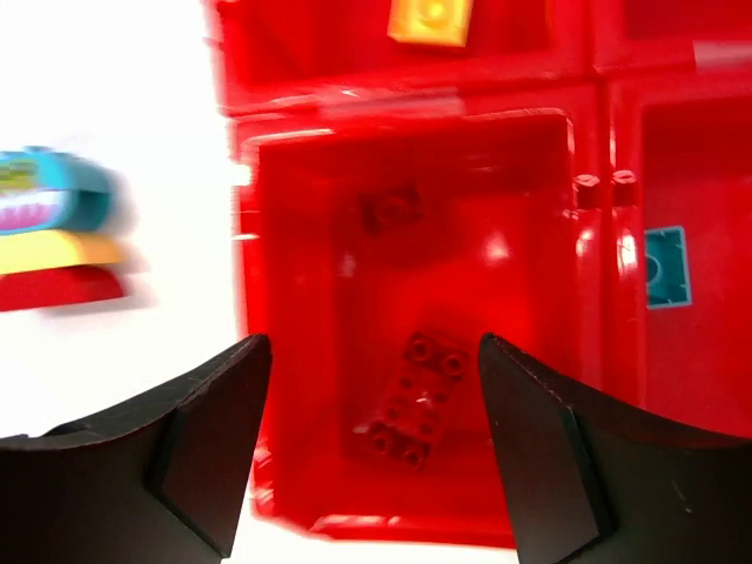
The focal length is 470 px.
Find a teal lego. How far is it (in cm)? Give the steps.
Pixel: (666, 268)
Edge pixels: (663, 228), (670, 307)
Span in the image = √((670 - 663)² + (307 - 228)²) = 79 px
Physical span ≈ 3.2 cm
Depth = focal length × physical span / span in the image = 470 × 3.2 / 79 = 19.0 cm
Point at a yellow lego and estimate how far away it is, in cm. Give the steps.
Pixel: (431, 18)
Edge pixels: (389, 23), (468, 23)
Span in the image = 468 - 389 = 79 px
Physical span ≈ 3.5 cm
Depth = focal length × physical span / span in the image = 470 × 3.5 / 79 = 20.8 cm
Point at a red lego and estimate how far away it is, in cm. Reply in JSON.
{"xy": [414, 398], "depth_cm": 21.3}
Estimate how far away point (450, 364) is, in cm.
20.7
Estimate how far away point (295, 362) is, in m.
0.182
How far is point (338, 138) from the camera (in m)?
0.151
